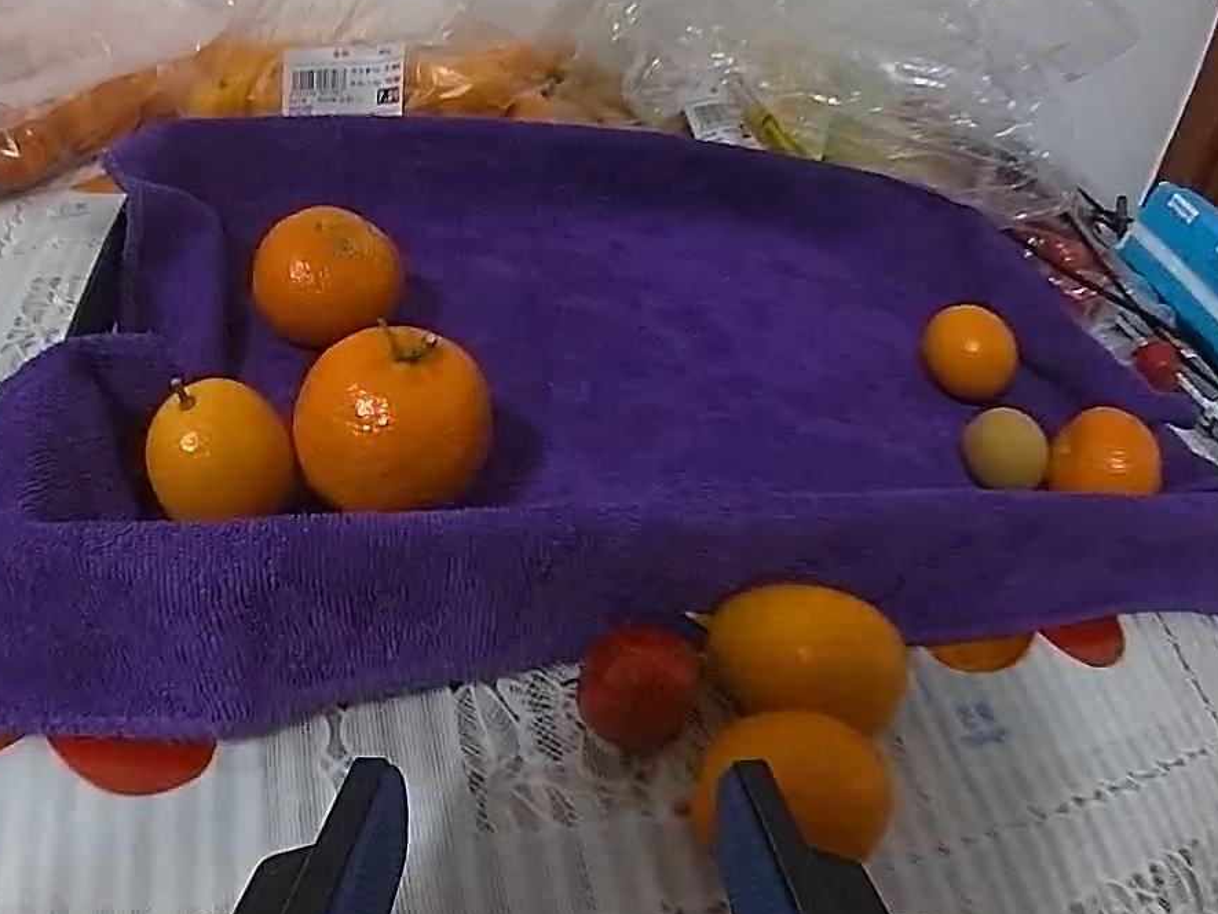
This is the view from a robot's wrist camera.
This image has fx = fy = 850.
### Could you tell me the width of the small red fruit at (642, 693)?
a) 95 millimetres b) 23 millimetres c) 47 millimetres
b) 23 millimetres

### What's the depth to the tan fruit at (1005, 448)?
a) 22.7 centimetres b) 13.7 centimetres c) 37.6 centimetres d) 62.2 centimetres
a) 22.7 centimetres

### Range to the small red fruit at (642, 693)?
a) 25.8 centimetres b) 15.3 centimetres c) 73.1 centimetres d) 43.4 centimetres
b) 15.3 centimetres

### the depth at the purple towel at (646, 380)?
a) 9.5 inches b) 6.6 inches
a) 9.5 inches

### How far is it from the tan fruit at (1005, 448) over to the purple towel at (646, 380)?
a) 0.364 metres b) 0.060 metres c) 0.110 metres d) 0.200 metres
c) 0.110 metres

